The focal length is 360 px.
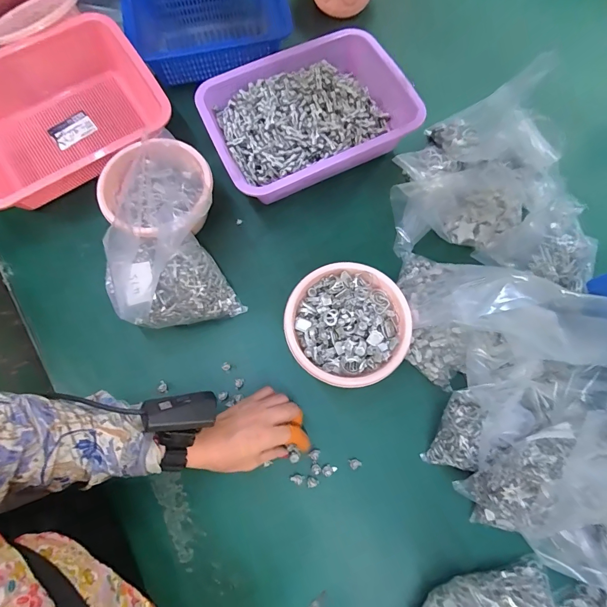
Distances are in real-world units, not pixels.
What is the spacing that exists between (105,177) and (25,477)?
37.2cm

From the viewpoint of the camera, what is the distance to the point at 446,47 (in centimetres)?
75.2

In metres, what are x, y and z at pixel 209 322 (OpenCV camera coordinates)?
(-0.140, 0.028, 0.529)

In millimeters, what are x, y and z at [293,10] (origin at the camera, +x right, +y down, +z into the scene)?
(-20, -597, 728)

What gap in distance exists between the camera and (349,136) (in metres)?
0.55

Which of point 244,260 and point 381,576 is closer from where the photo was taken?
point 381,576

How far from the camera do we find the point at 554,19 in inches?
27.13

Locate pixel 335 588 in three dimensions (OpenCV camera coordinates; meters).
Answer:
(0.038, 0.335, 0.421)

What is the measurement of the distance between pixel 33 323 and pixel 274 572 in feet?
1.58

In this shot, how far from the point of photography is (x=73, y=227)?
22.12 inches

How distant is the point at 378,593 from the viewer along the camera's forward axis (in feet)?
1.38

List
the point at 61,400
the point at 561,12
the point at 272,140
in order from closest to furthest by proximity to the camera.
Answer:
the point at 61,400
the point at 272,140
the point at 561,12

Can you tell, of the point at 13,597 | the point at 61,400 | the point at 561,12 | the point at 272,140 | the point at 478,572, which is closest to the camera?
the point at 13,597

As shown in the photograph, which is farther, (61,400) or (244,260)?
(244,260)

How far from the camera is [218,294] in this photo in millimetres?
492

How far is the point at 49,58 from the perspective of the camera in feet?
1.82

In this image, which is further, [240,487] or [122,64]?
[122,64]

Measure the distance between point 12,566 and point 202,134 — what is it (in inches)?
23.32

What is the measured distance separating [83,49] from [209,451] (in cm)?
62.7

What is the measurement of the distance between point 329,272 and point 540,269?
0.31m

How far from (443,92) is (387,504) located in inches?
31.50

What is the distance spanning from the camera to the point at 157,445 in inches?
14.17

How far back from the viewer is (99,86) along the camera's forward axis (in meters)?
0.61
